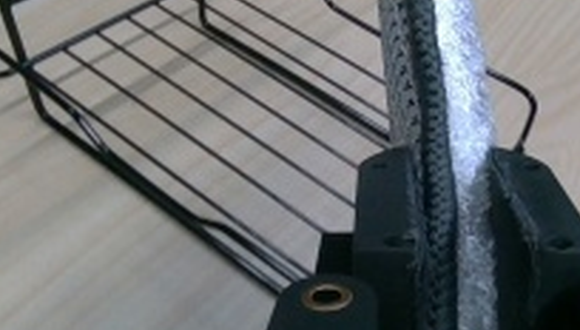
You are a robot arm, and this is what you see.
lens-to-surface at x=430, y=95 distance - 10.6 centimeters
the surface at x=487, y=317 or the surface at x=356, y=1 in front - the surface at x=487, y=317
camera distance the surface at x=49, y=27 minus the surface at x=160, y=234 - 8.6 centimeters
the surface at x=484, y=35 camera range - 39.0 centimeters
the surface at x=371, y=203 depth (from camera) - 8.8 centimeters
